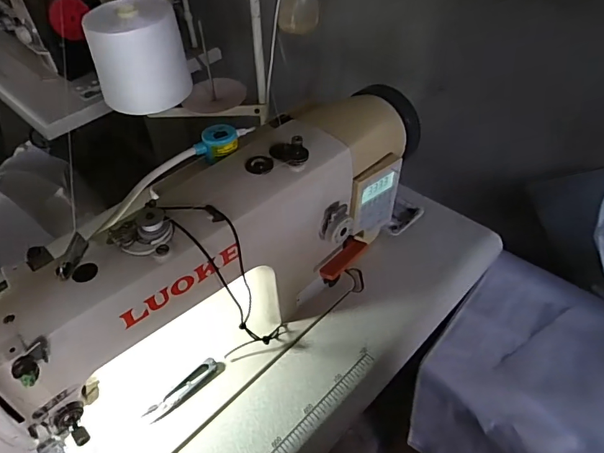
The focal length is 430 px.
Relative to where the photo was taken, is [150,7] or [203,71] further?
[203,71]

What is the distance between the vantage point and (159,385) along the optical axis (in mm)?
505

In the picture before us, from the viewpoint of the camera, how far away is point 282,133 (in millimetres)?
493

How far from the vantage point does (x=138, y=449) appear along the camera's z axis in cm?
45.6

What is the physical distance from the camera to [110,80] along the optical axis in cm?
74.9

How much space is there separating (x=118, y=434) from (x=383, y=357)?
325 millimetres

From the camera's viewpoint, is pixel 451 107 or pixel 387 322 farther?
pixel 451 107

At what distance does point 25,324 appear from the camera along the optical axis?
1.027ft

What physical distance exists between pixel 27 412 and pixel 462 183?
0.970 m

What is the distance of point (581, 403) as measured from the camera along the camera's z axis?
77.3cm

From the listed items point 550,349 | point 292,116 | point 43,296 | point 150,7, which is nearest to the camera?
point 43,296

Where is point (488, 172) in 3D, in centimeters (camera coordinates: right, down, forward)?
(40.0, -11.6, 95.9)

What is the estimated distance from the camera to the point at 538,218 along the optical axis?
0.949m

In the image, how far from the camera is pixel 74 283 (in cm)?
34.0

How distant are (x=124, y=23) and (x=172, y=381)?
1.891ft

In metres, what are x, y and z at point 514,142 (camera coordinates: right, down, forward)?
(0.400, -0.160, 0.845)

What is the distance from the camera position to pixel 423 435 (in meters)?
0.854

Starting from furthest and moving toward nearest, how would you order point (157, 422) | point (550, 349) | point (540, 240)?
1. point (540, 240)
2. point (550, 349)
3. point (157, 422)

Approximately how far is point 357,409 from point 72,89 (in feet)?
3.441

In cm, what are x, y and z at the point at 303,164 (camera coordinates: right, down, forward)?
(0.1, -6.6, 45.5)

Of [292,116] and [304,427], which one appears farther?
[292,116]

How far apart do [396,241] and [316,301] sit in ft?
0.592
